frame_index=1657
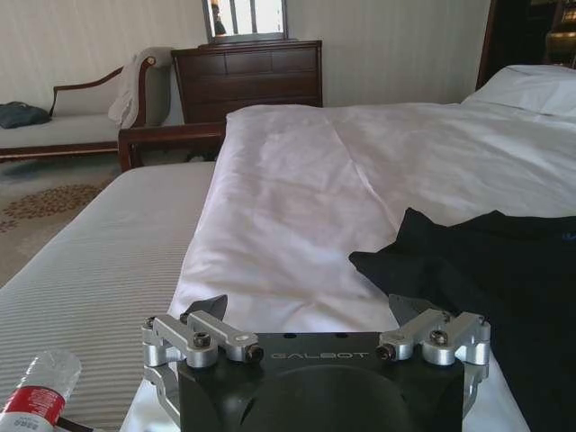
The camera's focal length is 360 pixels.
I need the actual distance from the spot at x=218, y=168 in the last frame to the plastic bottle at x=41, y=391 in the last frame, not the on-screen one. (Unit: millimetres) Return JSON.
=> {"answer_mm": 701}
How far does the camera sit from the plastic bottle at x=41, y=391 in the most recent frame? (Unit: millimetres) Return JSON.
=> {"answer_mm": 442}
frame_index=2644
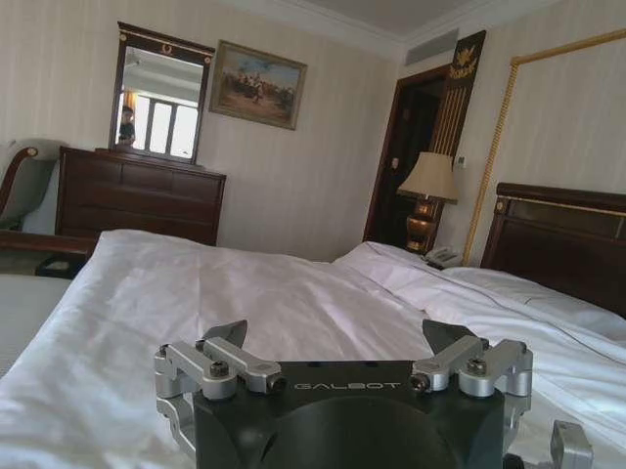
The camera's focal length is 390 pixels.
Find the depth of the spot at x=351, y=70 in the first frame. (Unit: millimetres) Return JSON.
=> {"answer_mm": 3278}
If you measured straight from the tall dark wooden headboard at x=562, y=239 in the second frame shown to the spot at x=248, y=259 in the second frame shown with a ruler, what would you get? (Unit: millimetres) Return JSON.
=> {"answer_mm": 1638}
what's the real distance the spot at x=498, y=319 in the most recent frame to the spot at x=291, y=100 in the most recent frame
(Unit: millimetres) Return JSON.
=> {"answer_mm": 2998}
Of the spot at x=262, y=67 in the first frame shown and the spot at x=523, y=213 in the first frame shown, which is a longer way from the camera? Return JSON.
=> {"answer": "spot at x=262, y=67 in the first frame shown"}
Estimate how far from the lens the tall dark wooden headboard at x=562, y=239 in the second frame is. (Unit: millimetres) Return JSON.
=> {"answer_mm": 2019}
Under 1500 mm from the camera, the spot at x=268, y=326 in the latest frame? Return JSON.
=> {"answer": true}
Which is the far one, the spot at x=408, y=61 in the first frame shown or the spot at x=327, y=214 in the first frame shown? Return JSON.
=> {"answer": "spot at x=408, y=61 in the first frame shown"}
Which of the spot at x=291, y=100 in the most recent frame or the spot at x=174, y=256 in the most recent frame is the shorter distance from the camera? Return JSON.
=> {"answer": "spot at x=174, y=256 in the most recent frame"}
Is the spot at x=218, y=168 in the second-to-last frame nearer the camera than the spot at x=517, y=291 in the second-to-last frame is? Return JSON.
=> {"answer": false}
